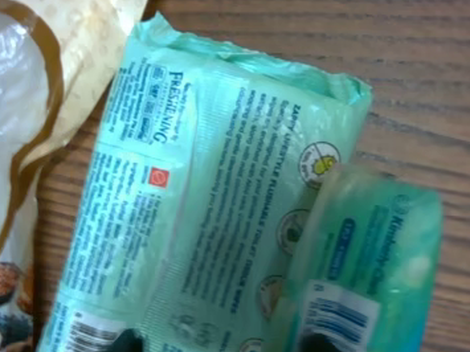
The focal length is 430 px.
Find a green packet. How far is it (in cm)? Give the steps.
Location: (359, 286)
Edges: (283, 296), (420, 340)
Span in pixels = sqrt((420 - 283)^2 + (340 - 296)^2) = 144 px
Actual span: about 3.0 cm
Distance from the camera = focal length * actual span / span in pixels = 430 * 3.0 / 144 = 9.0 cm
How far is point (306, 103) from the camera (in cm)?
11.6
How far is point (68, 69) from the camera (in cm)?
13.1
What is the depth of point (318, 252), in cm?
9.5
